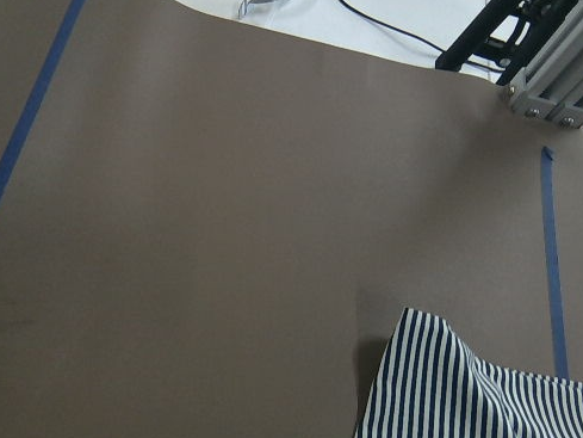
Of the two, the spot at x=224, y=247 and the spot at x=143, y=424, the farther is the spot at x=224, y=247.
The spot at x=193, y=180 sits 39 centimeters from the camera.
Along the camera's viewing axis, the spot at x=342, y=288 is 38 centimeters out.
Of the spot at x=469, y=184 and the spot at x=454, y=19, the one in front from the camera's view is the spot at x=469, y=184.
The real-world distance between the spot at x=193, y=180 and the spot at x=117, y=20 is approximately 16 centimeters.
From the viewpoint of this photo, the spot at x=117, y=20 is 45 centimeters away.
